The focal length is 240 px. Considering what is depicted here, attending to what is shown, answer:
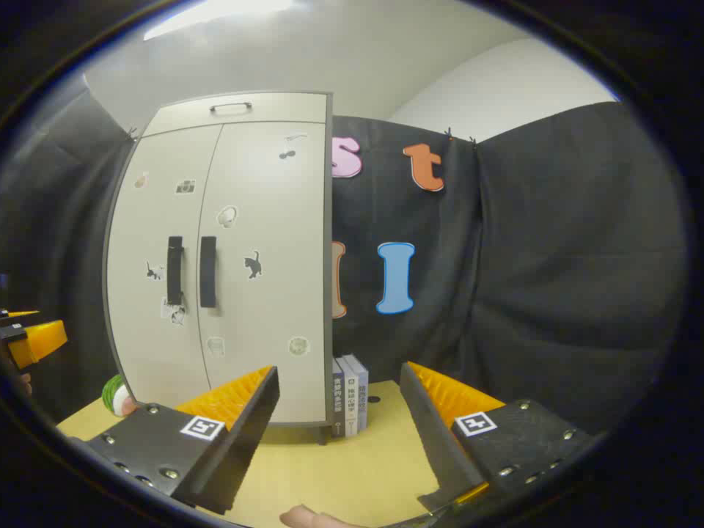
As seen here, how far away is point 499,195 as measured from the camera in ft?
2.952

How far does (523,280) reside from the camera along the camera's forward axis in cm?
76.6

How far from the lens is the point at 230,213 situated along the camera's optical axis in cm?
41.5

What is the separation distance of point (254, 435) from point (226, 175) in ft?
1.671

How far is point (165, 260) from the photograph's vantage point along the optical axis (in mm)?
369

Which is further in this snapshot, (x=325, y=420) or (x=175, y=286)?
(x=325, y=420)

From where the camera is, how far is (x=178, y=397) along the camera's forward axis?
347 millimetres

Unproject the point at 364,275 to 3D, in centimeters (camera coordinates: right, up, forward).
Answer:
(4.7, -4.9, 89.5)

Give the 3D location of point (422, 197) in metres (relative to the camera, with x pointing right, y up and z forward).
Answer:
(0.308, 0.328, 0.957)

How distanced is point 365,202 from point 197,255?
0.679m

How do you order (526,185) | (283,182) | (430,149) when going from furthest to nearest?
(430,149) → (526,185) → (283,182)

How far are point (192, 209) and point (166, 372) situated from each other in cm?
41.8

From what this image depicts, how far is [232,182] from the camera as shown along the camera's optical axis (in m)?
0.419

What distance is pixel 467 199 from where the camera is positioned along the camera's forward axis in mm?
977

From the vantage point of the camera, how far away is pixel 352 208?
35.28 inches

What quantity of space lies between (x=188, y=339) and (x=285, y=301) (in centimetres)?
23.6

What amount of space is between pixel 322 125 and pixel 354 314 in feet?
2.423

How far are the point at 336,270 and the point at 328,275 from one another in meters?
0.410

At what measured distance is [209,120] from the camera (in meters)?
0.406

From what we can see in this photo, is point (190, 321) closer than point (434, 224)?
Yes

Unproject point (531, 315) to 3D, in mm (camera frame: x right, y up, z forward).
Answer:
(717, -224, 710)

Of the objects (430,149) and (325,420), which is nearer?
(325,420)

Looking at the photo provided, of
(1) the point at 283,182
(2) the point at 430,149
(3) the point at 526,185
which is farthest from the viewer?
(2) the point at 430,149
